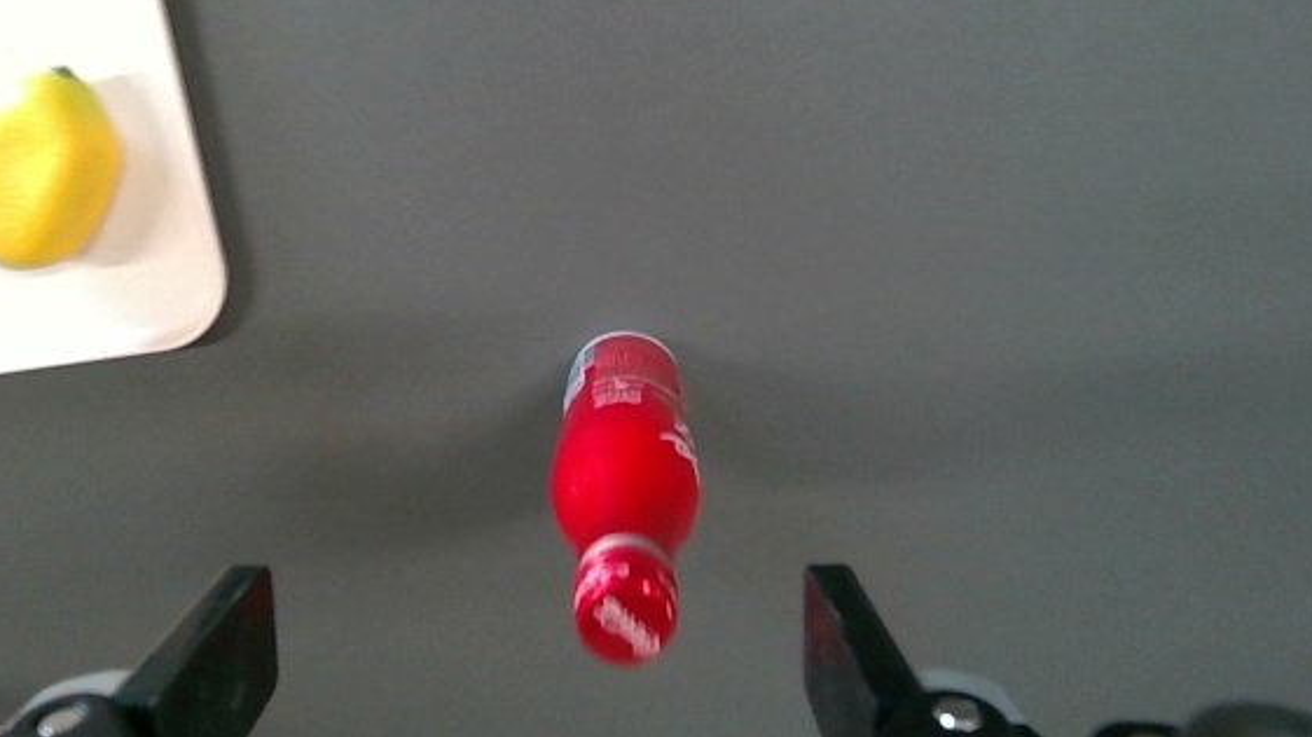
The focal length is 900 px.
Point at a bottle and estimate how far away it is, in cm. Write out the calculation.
Pixel: (625, 483)
Edges: (553, 498), (698, 498)
Span in pixels = 698 - 553 = 145 px
Real span ≈ 4.3 cm
Distance = focal length · real span / span in pixels = 900 · 4.3 / 145 = 26.7 cm
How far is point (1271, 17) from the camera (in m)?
0.373
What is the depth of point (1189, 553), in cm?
42.1
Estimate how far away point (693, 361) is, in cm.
40.4
